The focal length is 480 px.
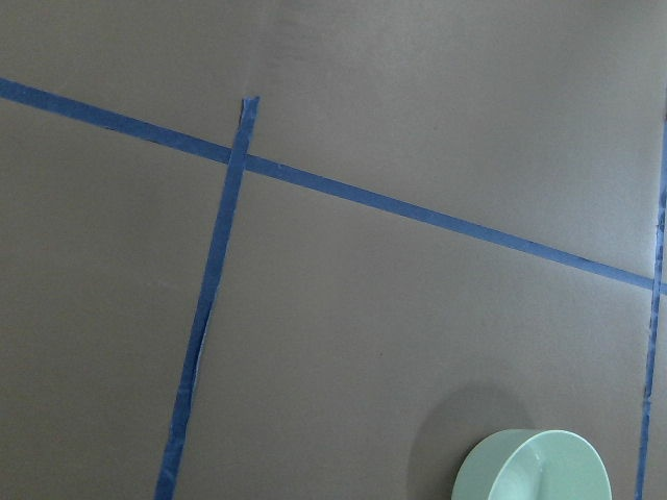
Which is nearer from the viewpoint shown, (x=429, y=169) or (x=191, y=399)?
(x=191, y=399)

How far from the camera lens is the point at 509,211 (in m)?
0.367

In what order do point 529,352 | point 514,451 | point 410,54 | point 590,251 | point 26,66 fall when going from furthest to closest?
point 590,251 → point 529,352 → point 410,54 → point 514,451 → point 26,66

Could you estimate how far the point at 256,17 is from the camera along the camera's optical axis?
0.293 meters

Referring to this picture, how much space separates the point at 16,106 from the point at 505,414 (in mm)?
360

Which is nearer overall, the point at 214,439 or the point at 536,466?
the point at 214,439

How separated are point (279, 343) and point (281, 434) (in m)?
0.053

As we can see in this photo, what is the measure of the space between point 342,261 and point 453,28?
195mm

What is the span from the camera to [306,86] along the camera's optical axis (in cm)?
30.3

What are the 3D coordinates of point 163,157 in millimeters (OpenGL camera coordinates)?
(-94, 52, -266)

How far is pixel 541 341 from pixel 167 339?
274mm

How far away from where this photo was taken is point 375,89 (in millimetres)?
324

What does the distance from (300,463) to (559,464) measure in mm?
194

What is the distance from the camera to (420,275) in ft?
1.085

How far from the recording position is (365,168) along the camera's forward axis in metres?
0.317

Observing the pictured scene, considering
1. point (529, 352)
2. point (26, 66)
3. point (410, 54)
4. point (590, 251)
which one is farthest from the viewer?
point (590, 251)

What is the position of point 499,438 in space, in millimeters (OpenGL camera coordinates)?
(114, -128, -334)

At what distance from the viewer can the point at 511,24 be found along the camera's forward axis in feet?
1.243

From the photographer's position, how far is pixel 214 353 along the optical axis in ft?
0.887

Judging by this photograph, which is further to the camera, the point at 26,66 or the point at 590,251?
the point at 590,251

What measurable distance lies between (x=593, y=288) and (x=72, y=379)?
0.381 m

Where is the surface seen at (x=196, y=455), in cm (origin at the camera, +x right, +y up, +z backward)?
(-7.5, -11.0, -26.3)

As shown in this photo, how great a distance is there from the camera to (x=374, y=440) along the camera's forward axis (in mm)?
309
